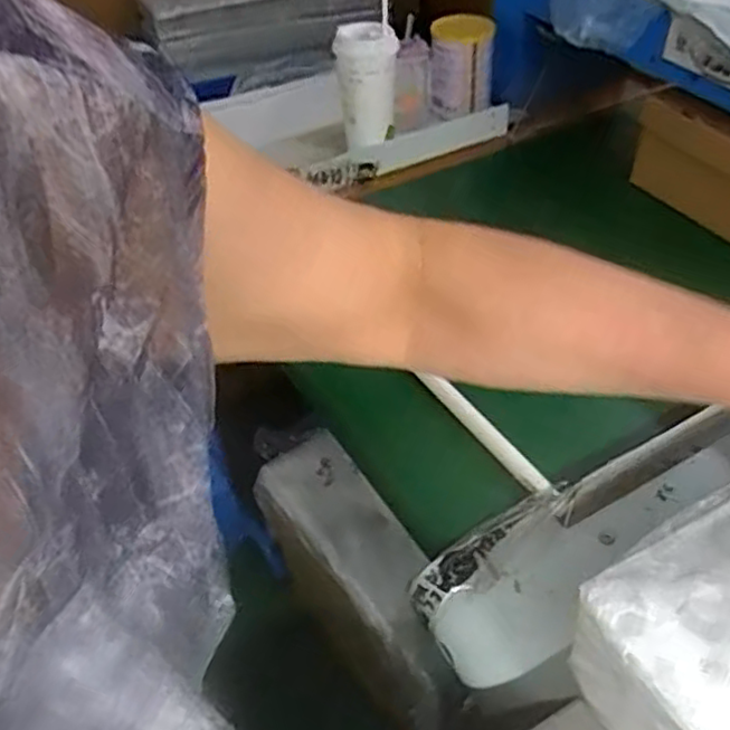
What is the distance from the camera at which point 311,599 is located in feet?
3.71

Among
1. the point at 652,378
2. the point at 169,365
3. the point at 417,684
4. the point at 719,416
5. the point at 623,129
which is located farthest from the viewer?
the point at 623,129

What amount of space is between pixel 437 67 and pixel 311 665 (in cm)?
97.8

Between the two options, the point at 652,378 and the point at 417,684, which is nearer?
the point at 652,378

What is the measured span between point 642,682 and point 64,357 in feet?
1.23

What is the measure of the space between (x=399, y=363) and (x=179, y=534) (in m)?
0.16

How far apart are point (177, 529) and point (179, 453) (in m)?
0.02

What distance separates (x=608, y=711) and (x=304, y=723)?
79.9 cm

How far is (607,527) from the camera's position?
0.65 metres

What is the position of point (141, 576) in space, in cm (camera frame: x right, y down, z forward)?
(-6.5, 6.2, 21.4)

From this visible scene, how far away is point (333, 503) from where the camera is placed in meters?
1.06

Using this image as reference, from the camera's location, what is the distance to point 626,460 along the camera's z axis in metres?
0.66

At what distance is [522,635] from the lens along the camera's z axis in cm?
58.0

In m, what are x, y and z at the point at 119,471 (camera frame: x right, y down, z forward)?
(-0.070, 0.030, 0.211)

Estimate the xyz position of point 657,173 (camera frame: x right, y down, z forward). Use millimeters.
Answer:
(392, -254, 987)

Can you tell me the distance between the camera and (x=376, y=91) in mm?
1036

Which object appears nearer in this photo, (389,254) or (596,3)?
(389,254)

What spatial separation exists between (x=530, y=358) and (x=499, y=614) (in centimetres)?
34.6

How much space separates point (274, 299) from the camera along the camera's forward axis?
28.2 centimetres

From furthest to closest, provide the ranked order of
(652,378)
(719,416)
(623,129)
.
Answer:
(623,129) → (719,416) → (652,378)

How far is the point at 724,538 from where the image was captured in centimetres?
46.3

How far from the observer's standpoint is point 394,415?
2.526ft

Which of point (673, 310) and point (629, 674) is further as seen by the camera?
point (629, 674)
